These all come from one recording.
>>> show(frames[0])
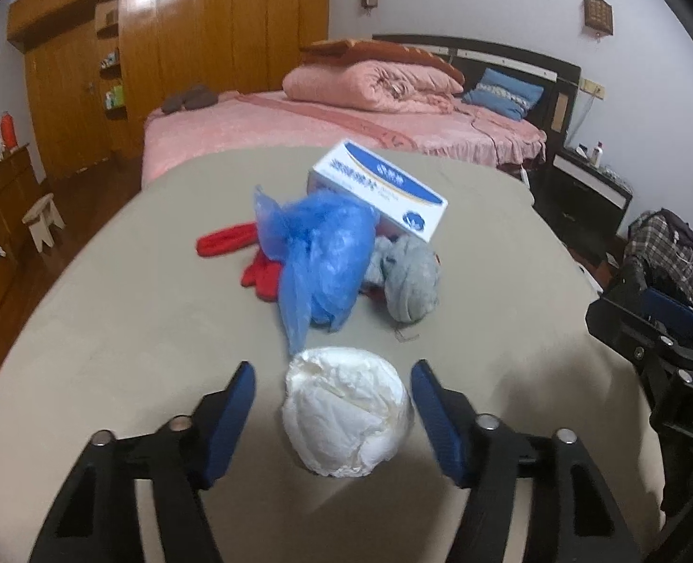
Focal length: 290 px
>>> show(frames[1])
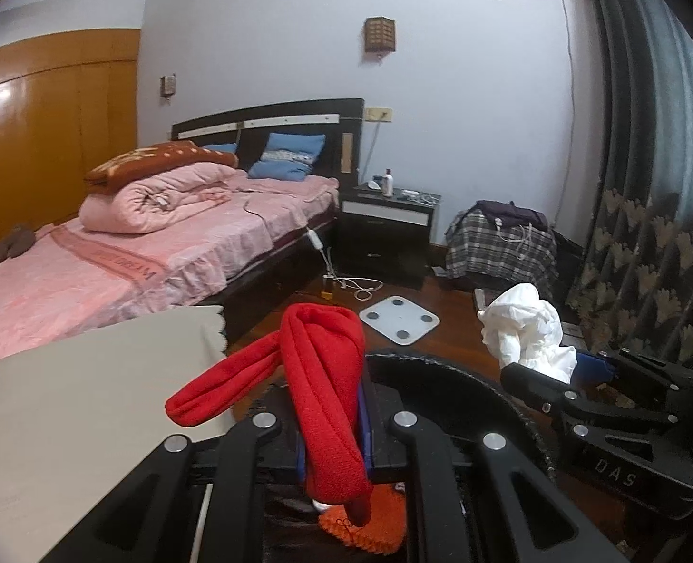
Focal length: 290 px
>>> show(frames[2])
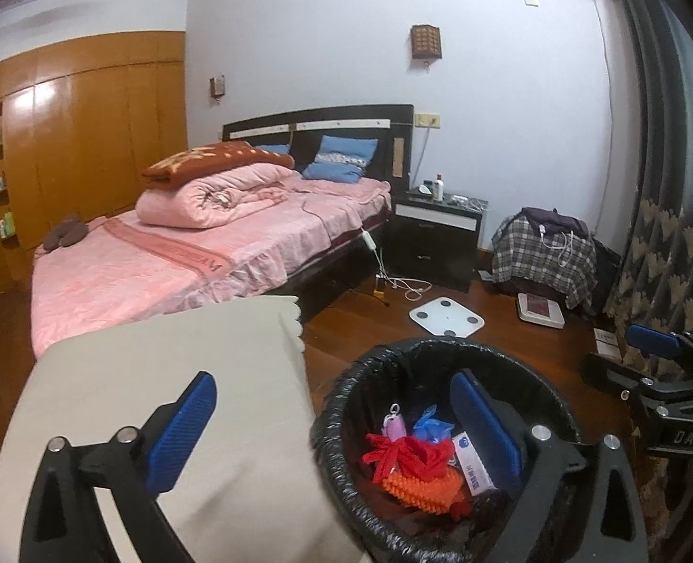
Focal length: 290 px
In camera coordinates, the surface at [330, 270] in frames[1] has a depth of 153.9 cm.
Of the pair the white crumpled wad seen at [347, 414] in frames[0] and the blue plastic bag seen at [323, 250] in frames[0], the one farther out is the blue plastic bag.
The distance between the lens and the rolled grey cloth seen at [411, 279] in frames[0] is 15.5 cm.
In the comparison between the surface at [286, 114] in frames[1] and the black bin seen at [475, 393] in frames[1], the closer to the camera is the black bin seen at [475, 393] in frames[1].
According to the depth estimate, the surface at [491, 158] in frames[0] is 103.8 cm from the camera.
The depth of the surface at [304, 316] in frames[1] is 10.5 cm.
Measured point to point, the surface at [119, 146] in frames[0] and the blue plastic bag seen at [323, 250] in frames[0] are 335.5 cm apart.
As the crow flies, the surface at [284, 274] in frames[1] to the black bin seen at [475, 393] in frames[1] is 112.6 cm.
